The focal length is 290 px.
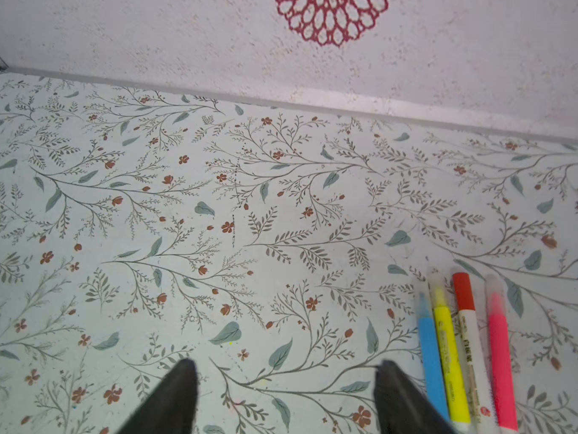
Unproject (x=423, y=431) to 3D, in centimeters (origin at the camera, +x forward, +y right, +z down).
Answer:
(6.5, 3.0, 4.5)

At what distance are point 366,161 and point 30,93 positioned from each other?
65.3 centimetres

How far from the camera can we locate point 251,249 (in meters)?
0.35

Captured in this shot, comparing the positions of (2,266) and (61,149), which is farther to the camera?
(61,149)

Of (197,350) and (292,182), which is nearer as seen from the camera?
(197,350)

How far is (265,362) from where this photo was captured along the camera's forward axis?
0.953 ft

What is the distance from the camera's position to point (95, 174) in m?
0.43

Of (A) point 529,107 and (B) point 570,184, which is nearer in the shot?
(B) point 570,184

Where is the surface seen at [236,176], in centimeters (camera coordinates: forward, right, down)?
(41.6, -7.8, -5.6)

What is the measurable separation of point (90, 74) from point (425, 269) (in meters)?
0.72

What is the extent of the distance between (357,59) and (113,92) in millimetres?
450

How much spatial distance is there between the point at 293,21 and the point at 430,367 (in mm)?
452

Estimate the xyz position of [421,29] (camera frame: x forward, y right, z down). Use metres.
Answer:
(0.386, 0.181, -0.240)

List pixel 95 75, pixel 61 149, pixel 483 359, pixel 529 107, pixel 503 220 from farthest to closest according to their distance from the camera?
1. pixel 95 75
2. pixel 61 149
3. pixel 529 107
4. pixel 503 220
5. pixel 483 359

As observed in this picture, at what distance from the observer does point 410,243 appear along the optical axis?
1.141 feet

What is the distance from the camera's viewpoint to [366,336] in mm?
298

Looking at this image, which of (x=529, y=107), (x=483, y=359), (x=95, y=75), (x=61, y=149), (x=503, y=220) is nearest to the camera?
(x=483, y=359)

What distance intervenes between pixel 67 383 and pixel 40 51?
636 mm

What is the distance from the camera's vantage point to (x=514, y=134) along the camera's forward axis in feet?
1.45

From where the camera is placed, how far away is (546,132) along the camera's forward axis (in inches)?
17.47

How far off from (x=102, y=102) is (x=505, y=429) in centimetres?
70.4

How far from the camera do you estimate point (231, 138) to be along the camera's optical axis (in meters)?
0.46

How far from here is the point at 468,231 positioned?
0.35 m
